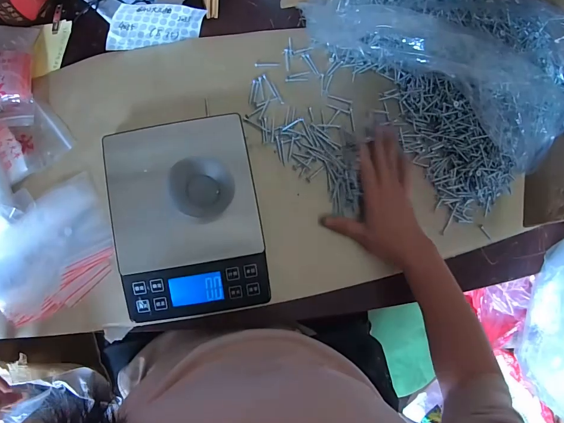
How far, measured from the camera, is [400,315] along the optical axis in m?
0.713

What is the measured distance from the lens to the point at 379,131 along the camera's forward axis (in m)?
0.458

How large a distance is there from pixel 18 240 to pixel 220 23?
394mm

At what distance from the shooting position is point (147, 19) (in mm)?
401

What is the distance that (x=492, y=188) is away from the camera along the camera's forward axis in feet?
1.552

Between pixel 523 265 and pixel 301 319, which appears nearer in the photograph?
pixel 301 319

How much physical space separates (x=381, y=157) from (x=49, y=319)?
17.92 inches

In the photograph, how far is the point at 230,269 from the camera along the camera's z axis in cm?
40.3

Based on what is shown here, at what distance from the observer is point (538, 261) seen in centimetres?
52.9

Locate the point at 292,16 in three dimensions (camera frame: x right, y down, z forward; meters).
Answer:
(0.026, -0.281, 0.481)

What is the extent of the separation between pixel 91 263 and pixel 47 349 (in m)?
0.246

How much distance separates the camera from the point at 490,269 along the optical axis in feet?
1.645

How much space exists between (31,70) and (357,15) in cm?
46.2

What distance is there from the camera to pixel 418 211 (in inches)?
18.82

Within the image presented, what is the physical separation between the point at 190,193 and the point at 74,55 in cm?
27.2

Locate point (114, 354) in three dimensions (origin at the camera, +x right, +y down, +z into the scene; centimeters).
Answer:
(-22.7, 20.3, 44.7)

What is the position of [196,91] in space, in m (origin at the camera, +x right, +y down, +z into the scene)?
(-0.103, -0.152, 0.435)

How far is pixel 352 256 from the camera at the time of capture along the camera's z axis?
1.430 ft

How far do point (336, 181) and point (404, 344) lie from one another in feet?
1.492
